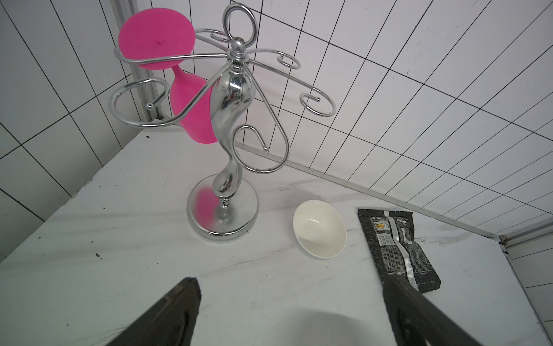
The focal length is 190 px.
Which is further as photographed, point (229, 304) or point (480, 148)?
point (480, 148)

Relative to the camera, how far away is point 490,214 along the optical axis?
1.954 feet

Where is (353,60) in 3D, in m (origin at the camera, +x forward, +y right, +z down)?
(0.383, 0.132, -0.210)

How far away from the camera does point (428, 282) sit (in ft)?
1.491

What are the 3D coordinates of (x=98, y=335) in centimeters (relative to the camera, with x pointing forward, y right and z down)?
(26.7, -26.1, 20.8)

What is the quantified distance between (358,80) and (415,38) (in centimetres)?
10.9

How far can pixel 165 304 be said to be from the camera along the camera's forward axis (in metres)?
0.075

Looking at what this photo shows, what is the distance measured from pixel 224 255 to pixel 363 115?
417 millimetres

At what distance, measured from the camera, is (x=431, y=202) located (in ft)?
1.984

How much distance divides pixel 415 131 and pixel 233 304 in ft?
1.704

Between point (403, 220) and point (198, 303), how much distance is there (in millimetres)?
567

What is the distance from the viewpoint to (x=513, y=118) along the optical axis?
402 mm

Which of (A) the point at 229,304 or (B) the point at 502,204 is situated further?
(B) the point at 502,204

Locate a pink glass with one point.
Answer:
[200,122]

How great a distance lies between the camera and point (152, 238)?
0.353 m

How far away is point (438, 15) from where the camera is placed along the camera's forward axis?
0.317 m

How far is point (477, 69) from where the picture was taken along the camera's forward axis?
35.8 centimetres

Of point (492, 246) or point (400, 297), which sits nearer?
point (400, 297)

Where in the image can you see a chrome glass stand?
[229, 119]
